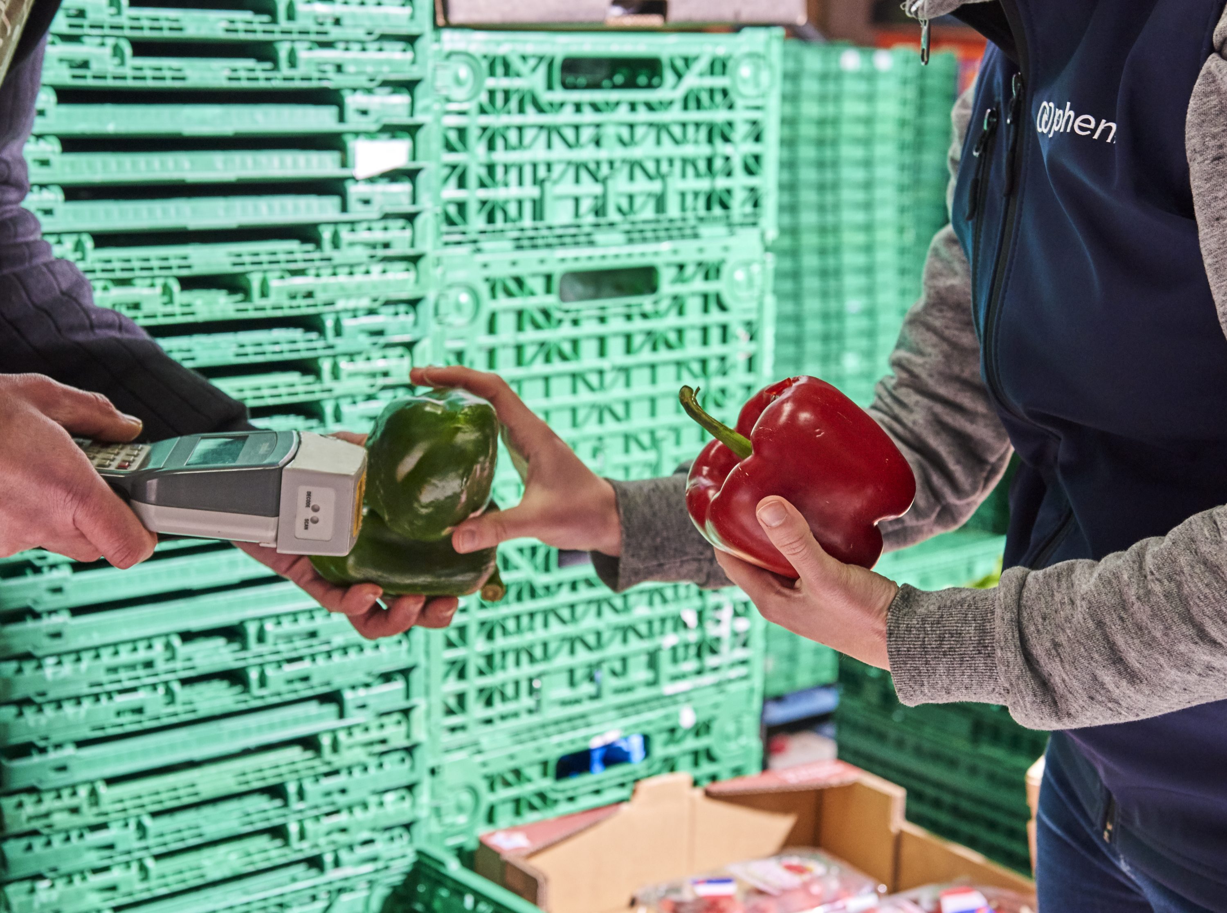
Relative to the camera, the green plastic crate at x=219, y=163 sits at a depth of 220.1 centimeters.
